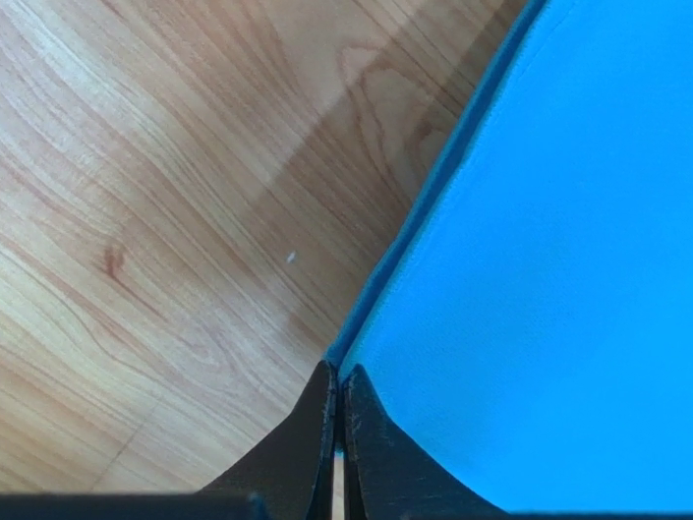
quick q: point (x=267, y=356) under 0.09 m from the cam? Nope.
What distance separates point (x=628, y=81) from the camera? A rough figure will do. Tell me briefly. The range from the camera to point (x=628, y=81) is 0.18 m.
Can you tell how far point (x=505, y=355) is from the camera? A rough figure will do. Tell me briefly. The picture puts point (x=505, y=355) at a depth of 0.20 m.
